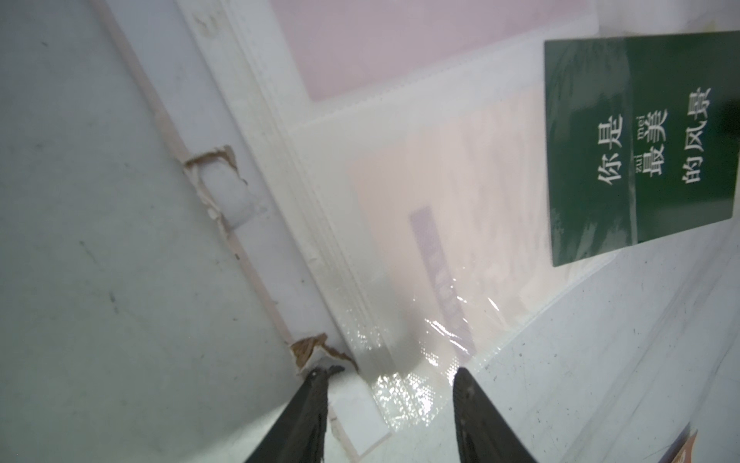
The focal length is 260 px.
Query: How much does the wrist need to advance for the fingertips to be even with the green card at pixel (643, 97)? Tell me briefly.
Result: 85 millimetres along the approach axis.
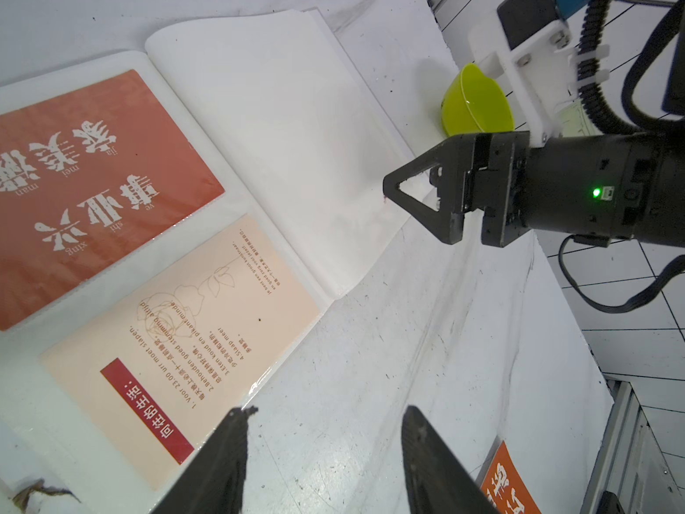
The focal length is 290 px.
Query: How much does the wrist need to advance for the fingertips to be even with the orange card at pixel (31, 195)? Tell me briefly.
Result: 103 millimetres along the approach axis.
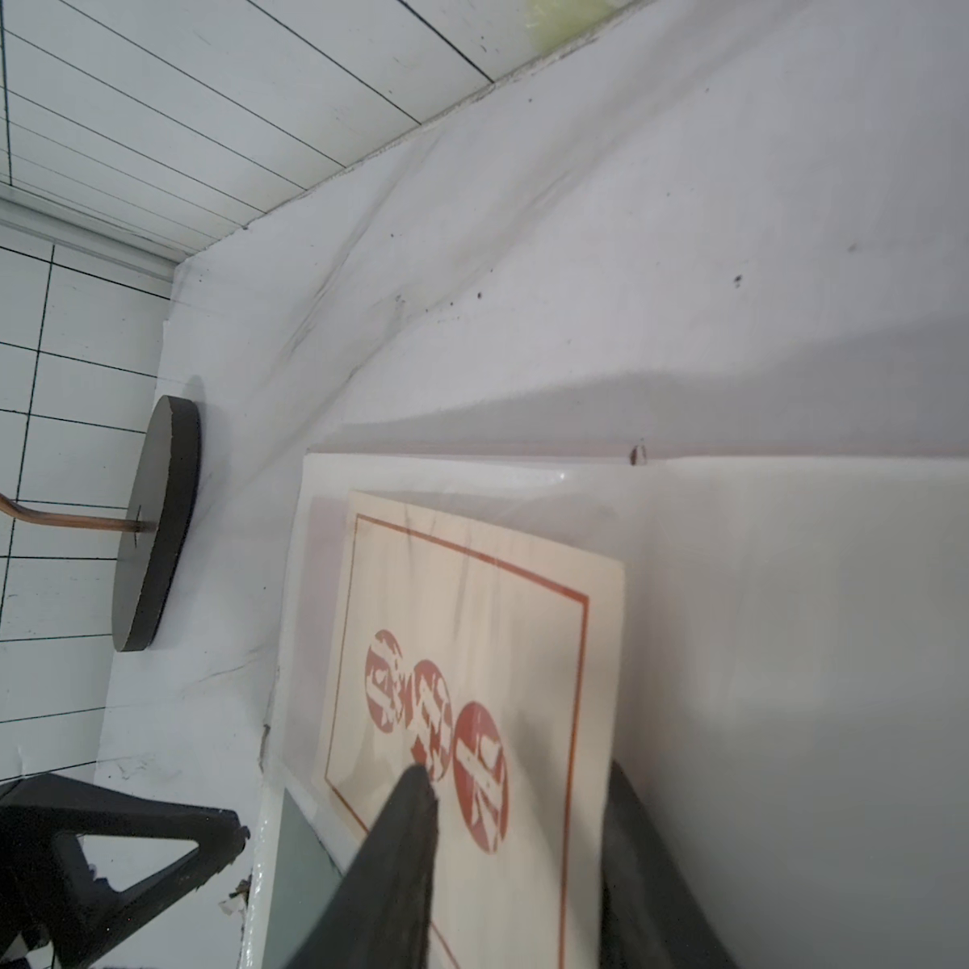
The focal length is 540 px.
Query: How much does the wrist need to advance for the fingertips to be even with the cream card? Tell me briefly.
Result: 43 millimetres along the approach axis.
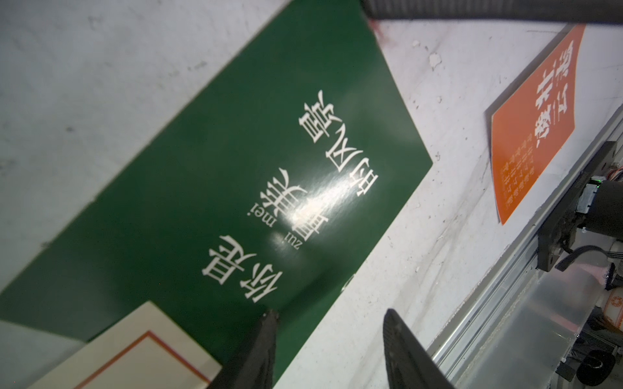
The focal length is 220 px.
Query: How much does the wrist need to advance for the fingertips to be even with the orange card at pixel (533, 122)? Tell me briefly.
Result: 123 millimetres along the approach axis.
